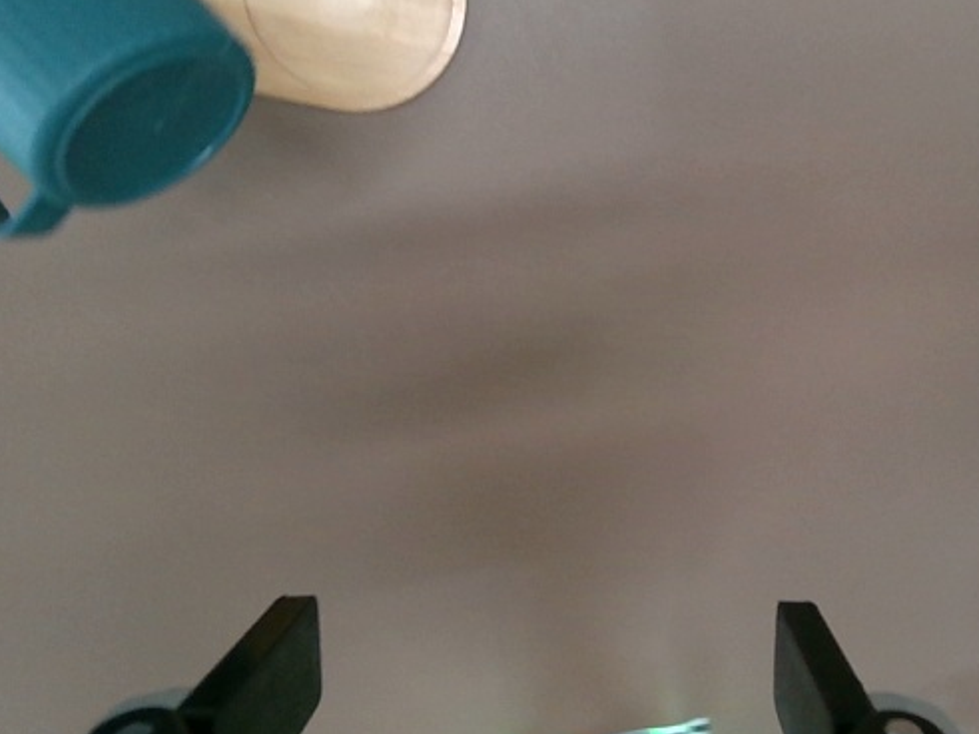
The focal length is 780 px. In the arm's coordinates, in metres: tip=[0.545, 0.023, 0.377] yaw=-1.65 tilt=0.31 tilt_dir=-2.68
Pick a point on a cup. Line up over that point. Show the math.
Cup: pixel (100, 76)
Where the gripper would land: (489, 220)
Error right in the picture ≈ -0.116 m
Error up in the picture ≈ 0.107 m
Picture right, in the arm's axes = (cos(yaw), sin(yaw)) = (cos(-1.65), sin(-1.65)) = (-0.079, -0.997)
Picture up, in the arm's axes = (-sin(yaw), cos(yaw)) = (0.997, -0.079)
Move = error right × picture right + error up × picture up = -0.116 × (-0.079, -0.997) + 0.107 × (0.997, -0.079) = (0.116, 0.107) m
Goal = tip + move = (0.545, 0.023) + (0.116, 0.107) = (0.661, 0.130) m
Length of the move = √(0.116² + 0.107²) = 0.158 m
Already lined up (within 0.02 m)? 0.158 ≥ 0.02, so no
